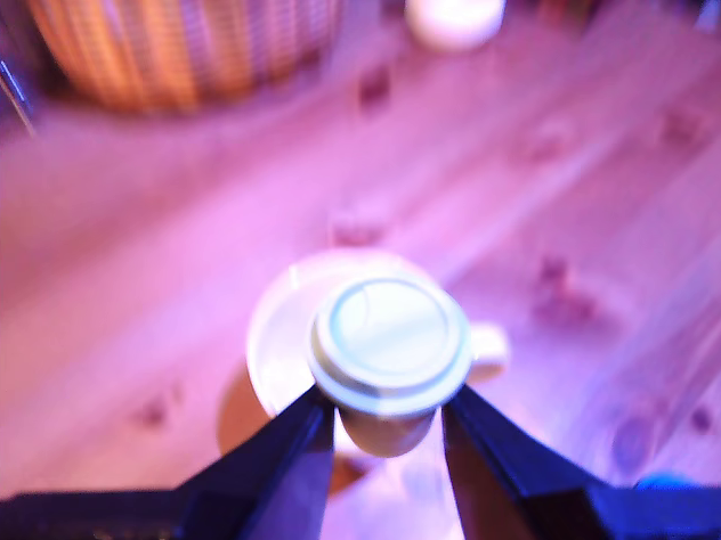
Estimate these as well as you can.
Operator: How far does the camera sit from the spot at [703, 426]? Answer in inches.
Robot: Around 10.6 inches.
Operator: Is the spot at [228, 471] located more distant from the camera compared to the spot at [142, 432]? Write 1 for yes and 0 for no.
Robot: 0
Operator: Camera distance of the spot at [164, 157]? Answer in inches.
Robot: Around 13.7 inches.
Operator: what depth is the spot at [241, 245] at
Answer in inches.
Robot: Around 12.3 inches.
Operator: Any idea how far the spot at [56, 244] is from the spot at [142, 432]? Answer in inches.
Robot: Around 5.2 inches.
Operator: Find out if the spot at [56, 244] is farther than 6.1 inches from the camera
Write 1 for yes and 0 for no.
Robot: 1
Operator: Find the distance between the spot at [178, 201] and the camera. Answer in inches.
Robot: Around 13.0 inches.
